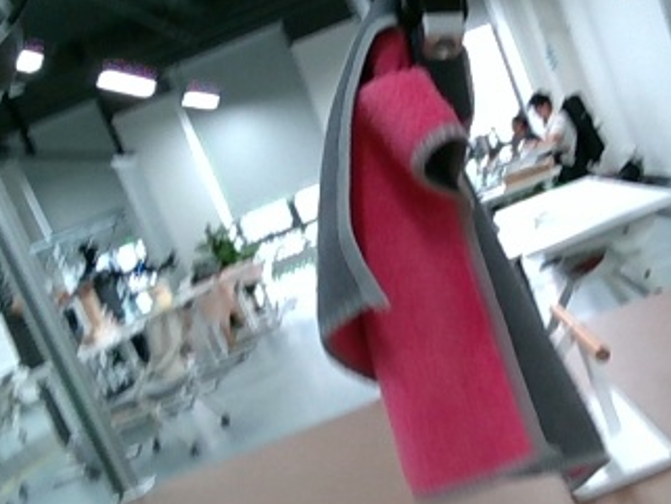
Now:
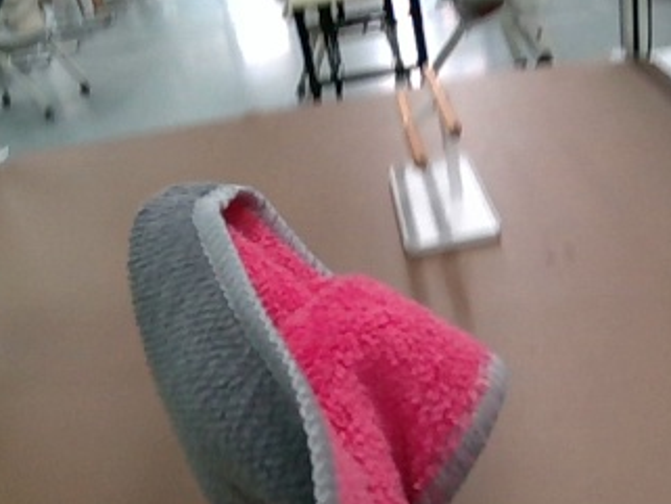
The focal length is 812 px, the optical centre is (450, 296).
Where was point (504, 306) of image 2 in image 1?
out of view
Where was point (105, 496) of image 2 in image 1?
out of view
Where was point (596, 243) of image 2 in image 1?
out of view
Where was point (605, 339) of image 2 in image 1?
out of view
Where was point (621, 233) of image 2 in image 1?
out of view
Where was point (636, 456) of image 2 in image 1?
out of view
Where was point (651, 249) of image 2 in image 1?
out of view
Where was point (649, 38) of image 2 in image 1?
out of view
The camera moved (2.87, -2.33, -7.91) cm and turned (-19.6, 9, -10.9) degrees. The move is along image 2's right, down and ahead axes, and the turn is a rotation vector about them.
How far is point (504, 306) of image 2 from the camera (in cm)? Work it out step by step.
Same point in image 1: out of view, so can't triangulate
Depth ≈ 75.3 cm
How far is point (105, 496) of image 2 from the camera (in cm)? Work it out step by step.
Same point in image 1: out of view, so can't triangulate
Depth ≈ 60.4 cm
